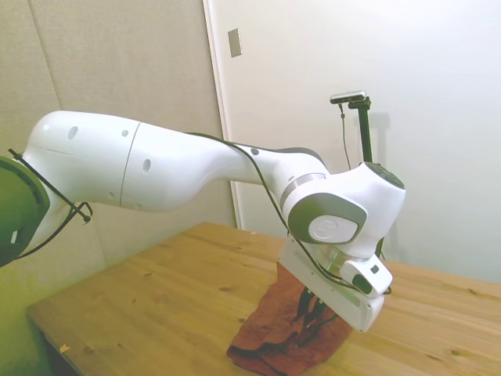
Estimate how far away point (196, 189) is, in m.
0.408
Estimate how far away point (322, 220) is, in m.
0.410
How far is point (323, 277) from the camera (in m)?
0.536
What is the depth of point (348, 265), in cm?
47.3
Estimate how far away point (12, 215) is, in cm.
28.5
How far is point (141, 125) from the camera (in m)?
0.362
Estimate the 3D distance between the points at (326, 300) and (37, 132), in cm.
48.6
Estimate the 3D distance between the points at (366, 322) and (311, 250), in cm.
13.8
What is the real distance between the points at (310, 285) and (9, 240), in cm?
44.6
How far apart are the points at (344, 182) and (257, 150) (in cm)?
14.8
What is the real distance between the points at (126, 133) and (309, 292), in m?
0.419
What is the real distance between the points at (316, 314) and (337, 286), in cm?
8.5
